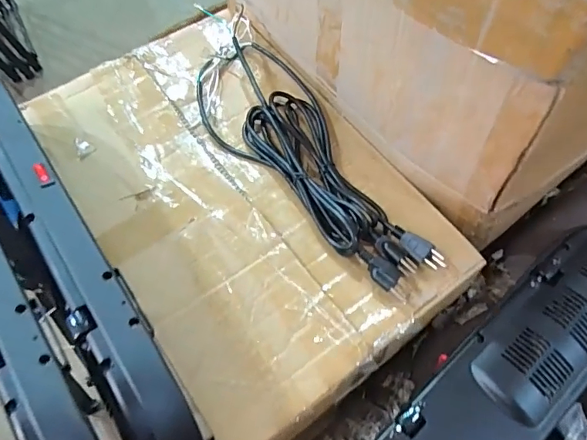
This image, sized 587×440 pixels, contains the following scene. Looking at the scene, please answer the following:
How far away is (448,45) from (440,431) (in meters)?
0.367

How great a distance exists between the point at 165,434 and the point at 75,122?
435 millimetres

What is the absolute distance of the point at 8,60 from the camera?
190.9 centimetres

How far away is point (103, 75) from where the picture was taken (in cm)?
67.3

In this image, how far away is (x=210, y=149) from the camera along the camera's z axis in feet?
2.055

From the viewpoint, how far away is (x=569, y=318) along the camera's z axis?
503mm

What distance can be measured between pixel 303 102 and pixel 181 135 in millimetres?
165

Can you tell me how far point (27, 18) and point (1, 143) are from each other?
1885 millimetres

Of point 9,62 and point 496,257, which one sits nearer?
point 496,257

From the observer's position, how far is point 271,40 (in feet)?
2.309

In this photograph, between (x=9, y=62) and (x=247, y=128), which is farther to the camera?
(x=9, y=62)

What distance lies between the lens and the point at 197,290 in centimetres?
52.6

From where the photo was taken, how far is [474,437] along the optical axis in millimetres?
465

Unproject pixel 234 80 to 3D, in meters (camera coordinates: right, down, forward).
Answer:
(-0.081, -0.195, 0.678)

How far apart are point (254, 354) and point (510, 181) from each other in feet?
1.038

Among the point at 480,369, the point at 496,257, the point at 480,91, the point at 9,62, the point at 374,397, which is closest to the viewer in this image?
the point at 480,91

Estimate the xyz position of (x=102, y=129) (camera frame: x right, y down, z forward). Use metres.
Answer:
(-0.248, -0.118, 0.641)

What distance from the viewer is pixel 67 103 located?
65.3 cm

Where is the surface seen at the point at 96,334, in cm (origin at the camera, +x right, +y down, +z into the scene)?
(-15.6, 9.1, 39.0)

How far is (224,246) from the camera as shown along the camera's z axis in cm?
55.3

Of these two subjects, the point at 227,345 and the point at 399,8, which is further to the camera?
the point at 227,345

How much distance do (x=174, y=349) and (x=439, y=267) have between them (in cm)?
29.2

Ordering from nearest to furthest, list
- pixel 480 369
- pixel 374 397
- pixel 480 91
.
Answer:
pixel 480 91
pixel 480 369
pixel 374 397
